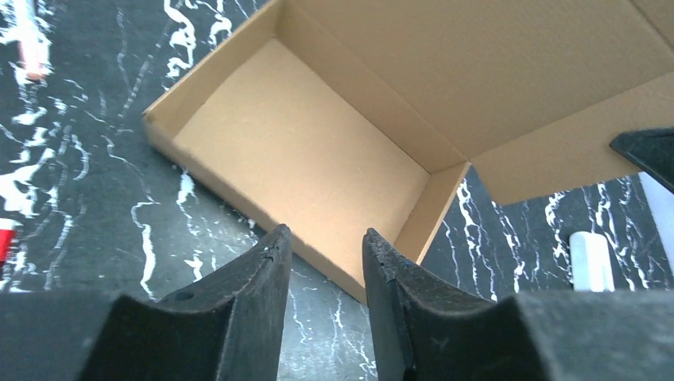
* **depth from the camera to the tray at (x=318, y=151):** 369 mm
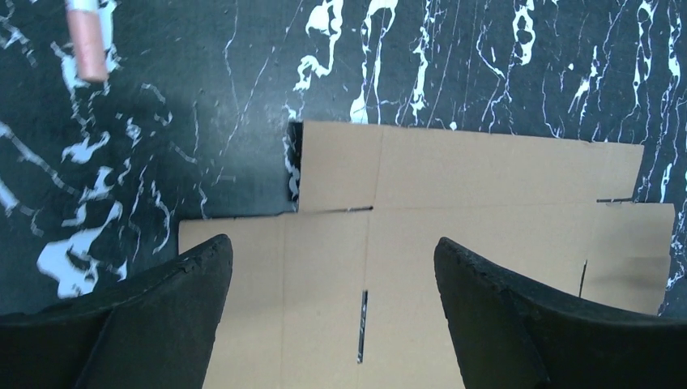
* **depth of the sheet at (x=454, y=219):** 278 mm
